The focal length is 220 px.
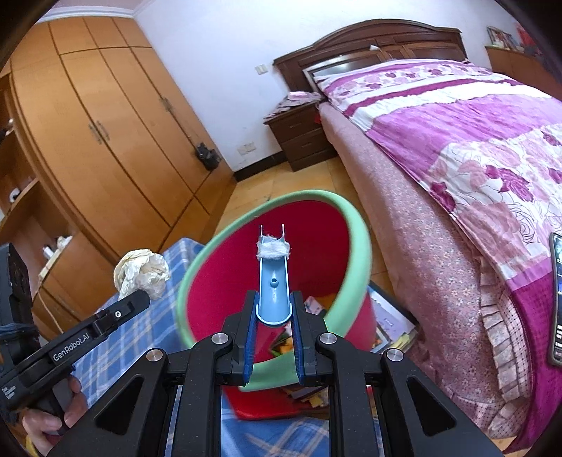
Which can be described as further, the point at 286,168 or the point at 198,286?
the point at 286,168

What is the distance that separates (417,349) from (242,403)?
0.34 meters

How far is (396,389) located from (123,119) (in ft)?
5.15

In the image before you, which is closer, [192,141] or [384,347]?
[384,347]

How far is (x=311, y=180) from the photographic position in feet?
5.18

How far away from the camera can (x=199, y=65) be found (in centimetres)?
144.8

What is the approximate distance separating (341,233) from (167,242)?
1.16 metres

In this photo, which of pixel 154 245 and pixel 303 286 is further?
pixel 154 245

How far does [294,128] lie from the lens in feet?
5.10

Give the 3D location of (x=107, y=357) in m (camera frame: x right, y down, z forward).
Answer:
(-0.332, 0.229, 0.283)

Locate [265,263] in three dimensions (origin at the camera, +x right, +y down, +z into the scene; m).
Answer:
(-0.007, 0.014, 0.136)

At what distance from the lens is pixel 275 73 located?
4.984 feet

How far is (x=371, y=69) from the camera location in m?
1.18

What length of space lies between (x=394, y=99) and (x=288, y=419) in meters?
1.16

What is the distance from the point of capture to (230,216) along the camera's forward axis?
5.755 ft

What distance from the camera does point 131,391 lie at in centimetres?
4.5

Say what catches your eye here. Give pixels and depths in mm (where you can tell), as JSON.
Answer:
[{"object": "light blue plastic handle", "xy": [273, 285], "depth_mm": 122}, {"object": "bin", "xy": [362, 246], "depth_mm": 174}, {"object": "phone", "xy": [557, 299]}]

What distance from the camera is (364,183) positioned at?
62.6cm
